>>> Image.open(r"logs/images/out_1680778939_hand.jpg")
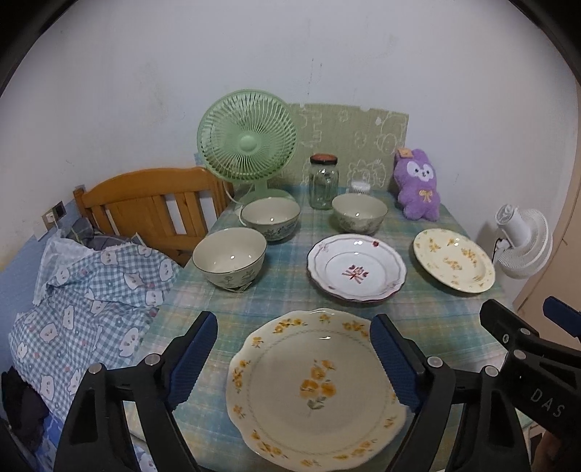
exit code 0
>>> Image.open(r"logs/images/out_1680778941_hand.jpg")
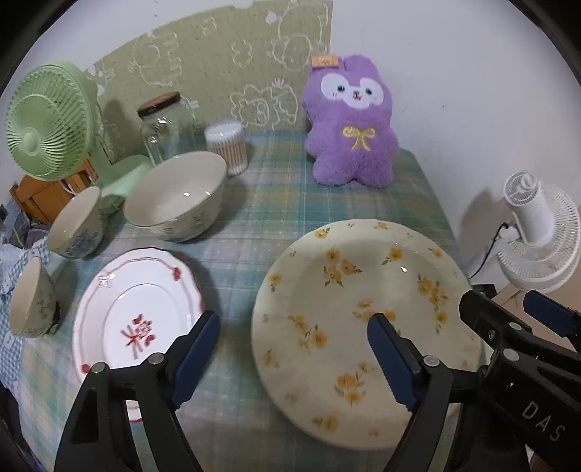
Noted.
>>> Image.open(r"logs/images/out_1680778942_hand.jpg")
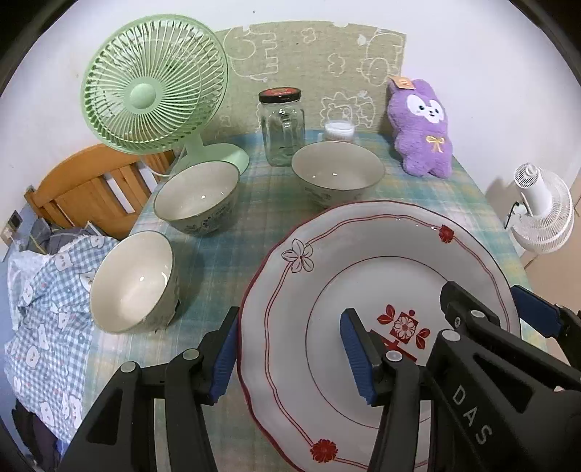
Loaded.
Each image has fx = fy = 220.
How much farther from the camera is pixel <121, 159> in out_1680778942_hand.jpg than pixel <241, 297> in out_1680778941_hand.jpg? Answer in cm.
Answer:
24.0 centimeters.
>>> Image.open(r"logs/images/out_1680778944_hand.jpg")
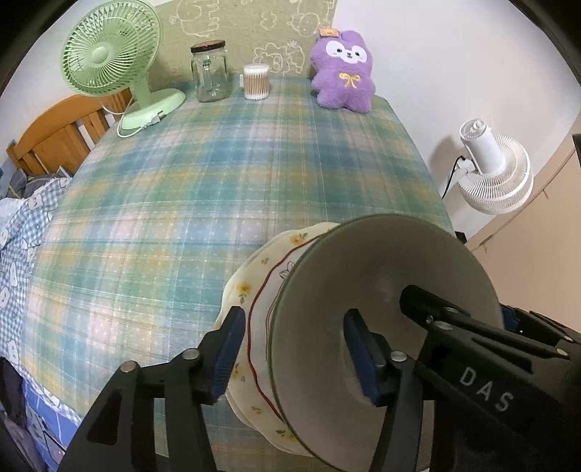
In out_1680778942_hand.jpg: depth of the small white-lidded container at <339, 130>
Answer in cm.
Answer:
Approximately 34.2 centimeters.
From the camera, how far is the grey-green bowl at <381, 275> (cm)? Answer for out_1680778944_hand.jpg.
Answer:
Approximately 12.1 centimeters.
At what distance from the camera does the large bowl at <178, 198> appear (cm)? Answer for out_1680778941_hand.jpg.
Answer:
Approximately 25.4 centimeters.
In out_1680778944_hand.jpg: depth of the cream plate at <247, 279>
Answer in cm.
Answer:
Approximately 17.9 centimeters.
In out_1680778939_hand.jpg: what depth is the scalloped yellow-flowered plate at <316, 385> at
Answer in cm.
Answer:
Approximately 24.5 centimeters.
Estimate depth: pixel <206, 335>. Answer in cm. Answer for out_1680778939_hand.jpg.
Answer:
Approximately 9.6 centimeters.
